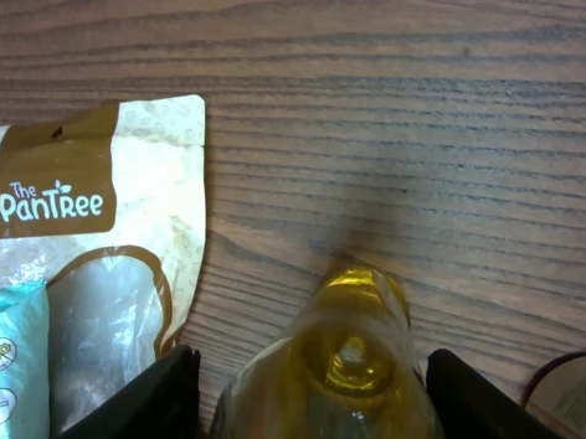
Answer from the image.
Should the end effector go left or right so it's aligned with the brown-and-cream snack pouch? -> left
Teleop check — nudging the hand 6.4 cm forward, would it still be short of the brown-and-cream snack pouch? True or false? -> true
